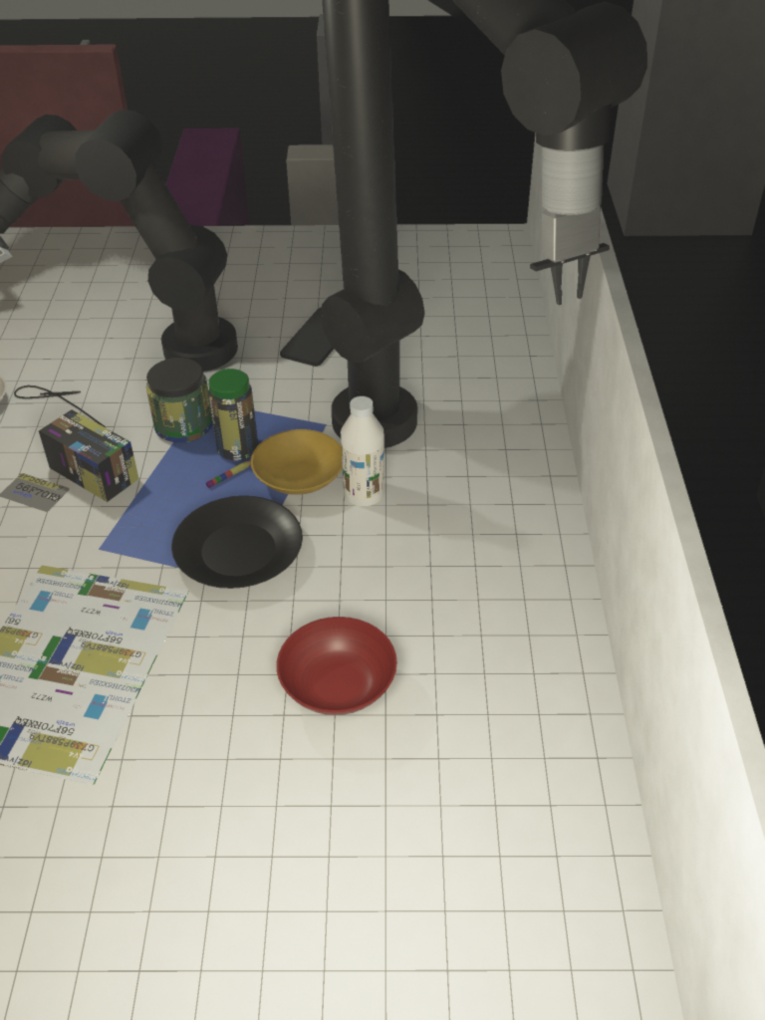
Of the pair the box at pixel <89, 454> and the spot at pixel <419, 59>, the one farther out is the spot at pixel <419, 59>.
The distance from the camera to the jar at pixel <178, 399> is 1.55 m.
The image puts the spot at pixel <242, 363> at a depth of 1.76 m.
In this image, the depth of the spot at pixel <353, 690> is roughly 1.27 m.
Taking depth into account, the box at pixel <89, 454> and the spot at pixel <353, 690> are 0.52 m apart.
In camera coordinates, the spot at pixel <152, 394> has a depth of 1.56 m.
